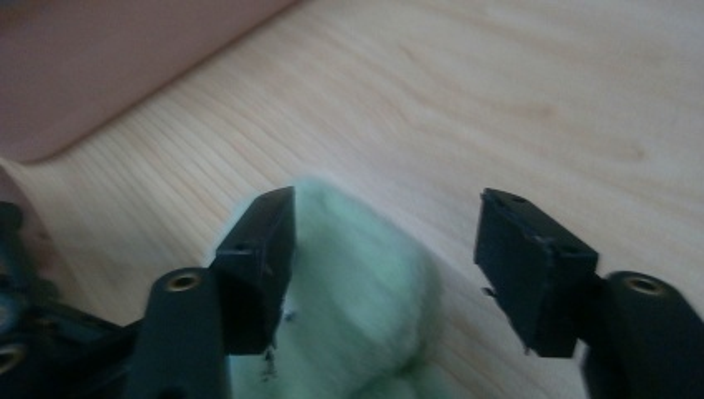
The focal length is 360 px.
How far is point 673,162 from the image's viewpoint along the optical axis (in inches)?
5.95

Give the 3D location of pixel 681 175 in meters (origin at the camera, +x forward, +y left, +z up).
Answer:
(0.147, -0.136, 0.010)

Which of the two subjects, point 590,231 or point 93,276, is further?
point 93,276

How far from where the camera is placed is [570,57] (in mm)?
194

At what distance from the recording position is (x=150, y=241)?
0.167 meters

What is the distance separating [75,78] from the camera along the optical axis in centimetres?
19.0

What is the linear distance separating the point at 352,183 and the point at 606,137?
11.7cm

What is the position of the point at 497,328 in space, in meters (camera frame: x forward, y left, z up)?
(0.126, -0.051, -0.045)

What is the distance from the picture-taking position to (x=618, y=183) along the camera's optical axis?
14.9 cm

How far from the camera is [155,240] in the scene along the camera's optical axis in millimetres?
167

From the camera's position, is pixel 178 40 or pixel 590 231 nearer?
pixel 590 231

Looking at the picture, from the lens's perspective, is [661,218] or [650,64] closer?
[661,218]

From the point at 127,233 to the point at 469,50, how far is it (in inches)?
8.12

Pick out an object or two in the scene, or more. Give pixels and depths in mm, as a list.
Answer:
- green glove (357, 291): 107 mm

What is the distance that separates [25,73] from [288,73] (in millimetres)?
129

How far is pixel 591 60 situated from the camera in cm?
19.0

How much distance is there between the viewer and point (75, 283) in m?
0.160

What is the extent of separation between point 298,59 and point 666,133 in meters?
0.195
